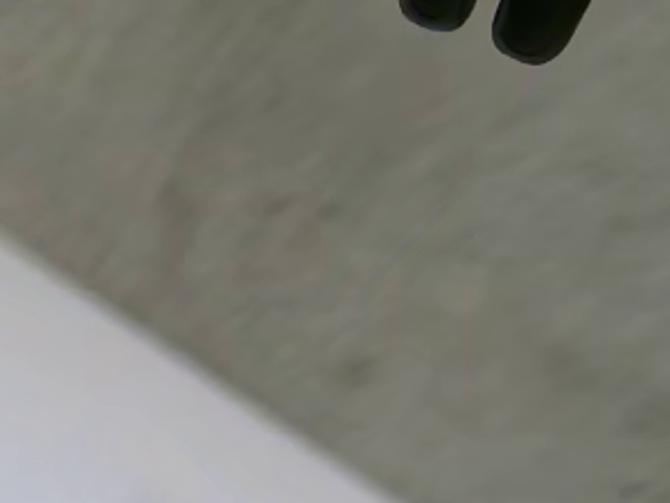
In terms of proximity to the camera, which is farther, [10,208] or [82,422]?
[10,208]

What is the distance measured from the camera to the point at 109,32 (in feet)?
2.247

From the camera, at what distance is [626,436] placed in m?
0.653

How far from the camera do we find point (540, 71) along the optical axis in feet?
2.052

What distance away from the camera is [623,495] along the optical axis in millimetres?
659

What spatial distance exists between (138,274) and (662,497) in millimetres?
412

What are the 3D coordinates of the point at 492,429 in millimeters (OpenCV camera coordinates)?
(111, 129, 671)

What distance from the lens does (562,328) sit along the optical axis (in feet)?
2.133

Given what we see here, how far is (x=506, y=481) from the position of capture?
0.675 metres

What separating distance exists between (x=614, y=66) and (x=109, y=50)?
1.201 feet

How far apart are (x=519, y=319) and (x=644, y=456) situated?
0.124 m

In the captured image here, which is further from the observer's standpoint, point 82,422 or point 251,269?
point 251,269

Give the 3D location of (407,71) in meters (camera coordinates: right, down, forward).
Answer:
(0.049, -0.127, 0.644)

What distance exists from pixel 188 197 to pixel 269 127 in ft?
0.281

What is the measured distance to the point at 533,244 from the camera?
64.5 cm

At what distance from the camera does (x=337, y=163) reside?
2.181ft

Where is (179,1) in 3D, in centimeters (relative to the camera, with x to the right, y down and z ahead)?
(-11.9, -19.2, 67.0)

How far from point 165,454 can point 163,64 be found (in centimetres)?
29.7

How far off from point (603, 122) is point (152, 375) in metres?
0.363

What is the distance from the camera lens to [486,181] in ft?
2.116
